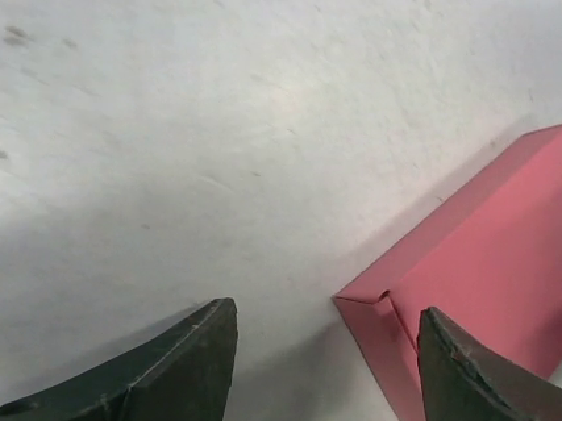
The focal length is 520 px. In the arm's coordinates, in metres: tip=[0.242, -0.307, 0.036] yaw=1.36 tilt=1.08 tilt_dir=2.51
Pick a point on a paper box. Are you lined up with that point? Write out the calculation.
Paper box: pixel (512, 257)
Spot straight below the gripper: (289, 312)
Gap right in the image ≈ 0.084 m
Gap up in the image ≈ 0.020 m
Image right, in the arm's axes = (cos(yaw), sin(yaw)) = (cos(1.36), sin(1.36)) = (0.209, 0.978)
Image up, in the arm's axes = (-sin(yaw), cos(yaw)) = (-0.978, 0.209)
Move = gap right × image right + gap up × image up = 0.084 × (0.209, 0.978) + 0.020 × (-0.978, 0.209) = (-0.002, 0.086) m
Target = tip + move = (0.242, -0.307) + (-0.002, 0.086) = (0.240, -0.221) m
Length of the move = √((-0.002)² + 0.086²) = 0.086 m
Lined up (within 0.02 m)? 0.086 ≥ 0.02, so no
